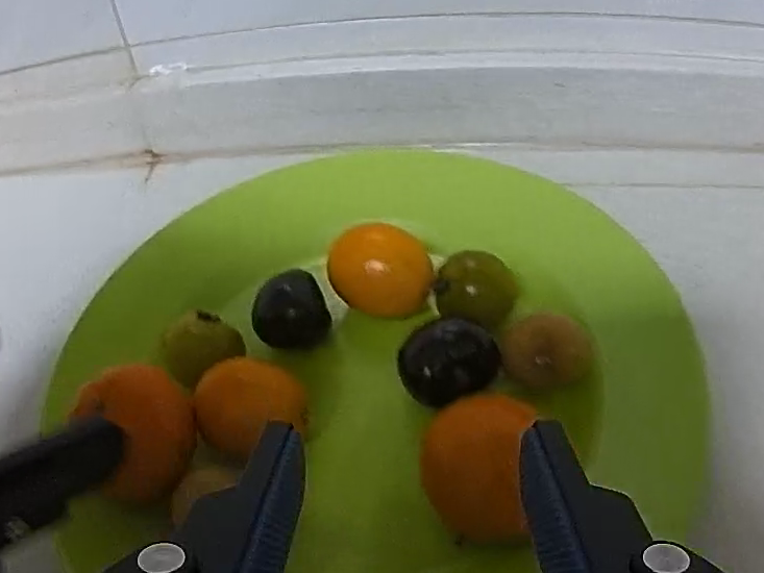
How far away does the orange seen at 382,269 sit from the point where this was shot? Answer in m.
0.213
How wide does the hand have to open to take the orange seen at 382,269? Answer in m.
0.037
